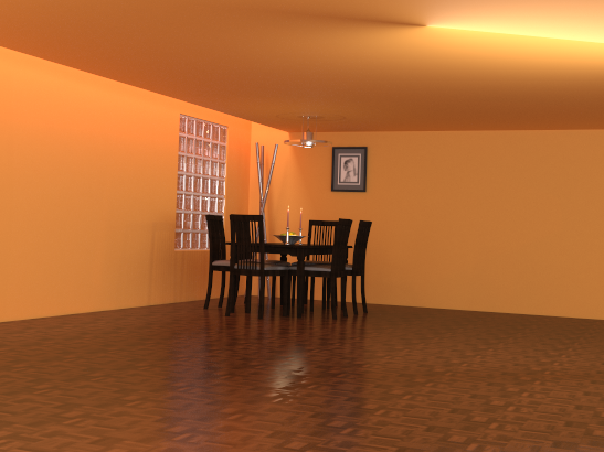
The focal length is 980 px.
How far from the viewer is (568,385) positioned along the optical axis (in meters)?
4.83

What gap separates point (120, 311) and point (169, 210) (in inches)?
51.4

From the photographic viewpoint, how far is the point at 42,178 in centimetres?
680

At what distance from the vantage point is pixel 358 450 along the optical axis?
313cm

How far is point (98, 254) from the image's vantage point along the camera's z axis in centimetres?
755

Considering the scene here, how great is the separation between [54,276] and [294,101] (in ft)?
7.69

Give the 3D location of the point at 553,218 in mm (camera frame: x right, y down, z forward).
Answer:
(2299, -74, 9314)

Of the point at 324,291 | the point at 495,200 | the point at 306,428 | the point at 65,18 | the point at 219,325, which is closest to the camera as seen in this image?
the point at 306,428

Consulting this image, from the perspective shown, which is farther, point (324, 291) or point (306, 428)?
point (324, 291)

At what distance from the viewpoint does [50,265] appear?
693 cm

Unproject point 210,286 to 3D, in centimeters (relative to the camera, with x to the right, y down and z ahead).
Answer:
(-77, 51, 825)

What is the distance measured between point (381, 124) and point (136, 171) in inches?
96.4

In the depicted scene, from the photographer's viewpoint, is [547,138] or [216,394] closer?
[216,394]

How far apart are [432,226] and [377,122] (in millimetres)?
1245

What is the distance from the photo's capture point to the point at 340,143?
10.0 metres

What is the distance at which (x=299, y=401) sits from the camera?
13.0ft

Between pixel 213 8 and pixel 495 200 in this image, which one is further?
pixel 495 200

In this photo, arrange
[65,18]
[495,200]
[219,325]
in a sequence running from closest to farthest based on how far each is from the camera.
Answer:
[65,18] < [219,325] < [495,200]

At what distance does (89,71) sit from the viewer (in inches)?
255

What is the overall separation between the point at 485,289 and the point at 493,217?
2.23 ft

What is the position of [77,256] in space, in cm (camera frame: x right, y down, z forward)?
(-168, 23, 727)

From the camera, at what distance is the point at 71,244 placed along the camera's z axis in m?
7.18

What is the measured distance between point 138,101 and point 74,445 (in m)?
5.43
